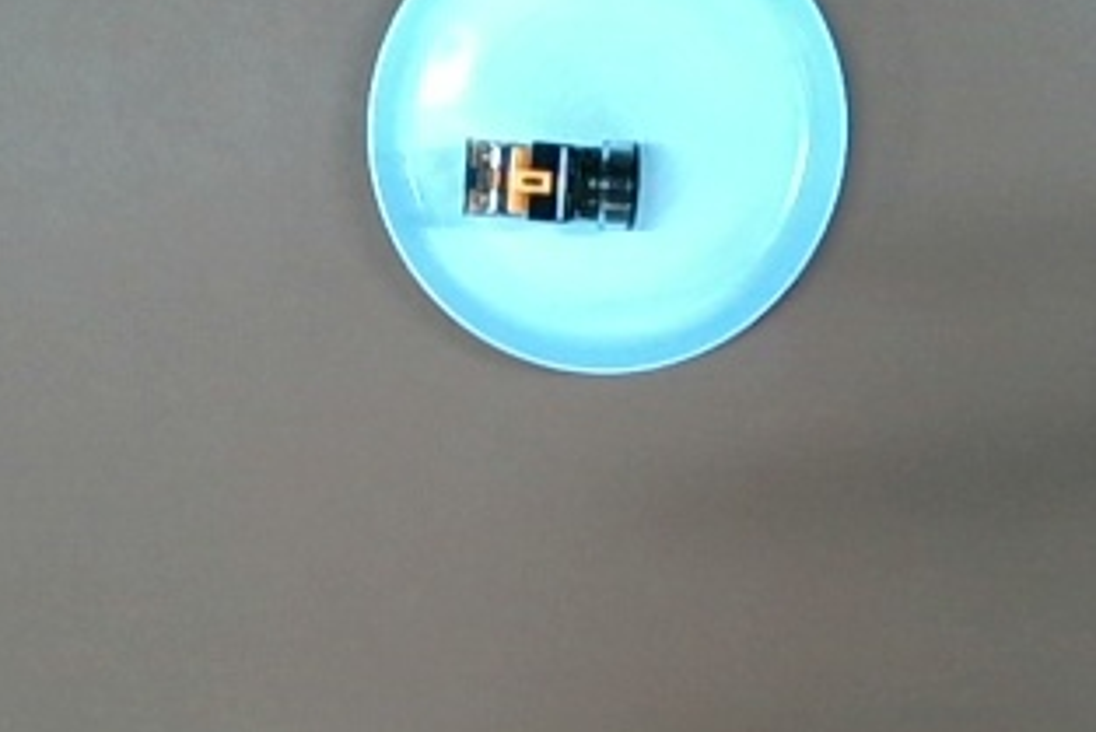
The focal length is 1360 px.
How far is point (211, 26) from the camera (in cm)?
53.8
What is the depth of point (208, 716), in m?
0.600
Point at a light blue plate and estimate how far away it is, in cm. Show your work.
Location: (590, 15)
Edges: (369, 129), (845, 129)
Size in pixels = 845 − 369 = 476 px
Actual size ≈ 18.5 cm
Depth = focal length × actual size / size in pixels = 1360 × 18.5 / 476 = 52.9 cm
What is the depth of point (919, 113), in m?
0.539
